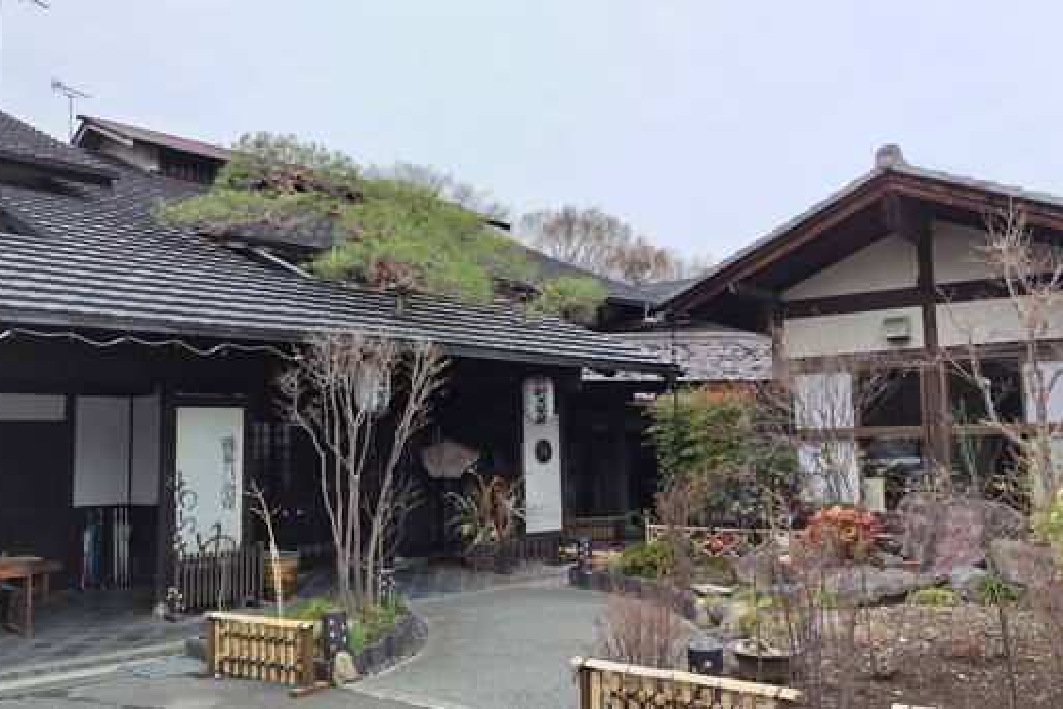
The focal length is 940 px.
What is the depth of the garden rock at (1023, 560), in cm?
469.9
